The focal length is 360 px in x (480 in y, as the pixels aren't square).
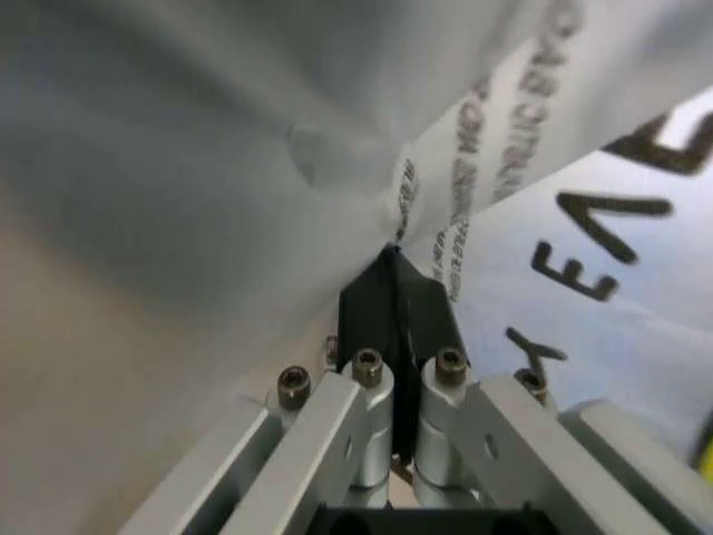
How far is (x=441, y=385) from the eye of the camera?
0.090 meters

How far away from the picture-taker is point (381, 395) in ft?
0.291

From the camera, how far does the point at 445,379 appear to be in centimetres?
9.0
